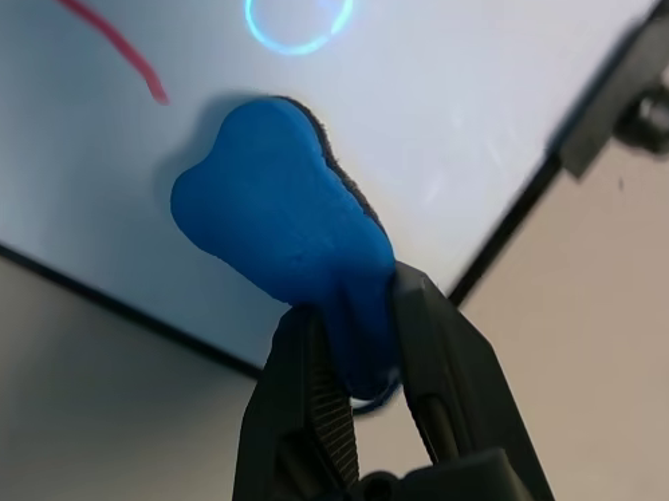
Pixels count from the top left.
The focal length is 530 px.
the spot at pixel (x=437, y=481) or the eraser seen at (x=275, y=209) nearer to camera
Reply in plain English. Measured from the camera, the closer of the spot at pixel (x=437, y=481) and the eraser seen at (x=275, y=209) is the spot at pixel (x=437, y=481).
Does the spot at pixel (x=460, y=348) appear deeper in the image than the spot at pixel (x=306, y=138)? nope
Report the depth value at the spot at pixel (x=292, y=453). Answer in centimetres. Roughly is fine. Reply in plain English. The camera's distance to the spot at pixel (x=292, y=453) comes out to 9 centimetres.
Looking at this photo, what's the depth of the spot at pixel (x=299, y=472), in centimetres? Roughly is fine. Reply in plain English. The distance between the lens and the spot at pixel (x=299, y=472) is 9 centimetres.
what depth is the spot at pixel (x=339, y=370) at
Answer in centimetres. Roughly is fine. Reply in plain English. Measured from the camera, the spot at pixel (x=339, y=370) is 12 centimetres away.
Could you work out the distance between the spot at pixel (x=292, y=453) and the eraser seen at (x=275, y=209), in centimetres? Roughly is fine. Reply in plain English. Between the spot at pixel (x=292, y=453) and the eraser seen at (x=275, y=209), the distance is 6 centimetres.
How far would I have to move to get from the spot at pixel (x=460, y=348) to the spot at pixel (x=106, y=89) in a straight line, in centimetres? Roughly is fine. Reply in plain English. The spot at pixel (x=460, y=348) and the spot at pixel (x=106, y=89) sit about 11 centimetres from each other.
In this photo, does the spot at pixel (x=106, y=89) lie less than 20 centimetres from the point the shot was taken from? yep
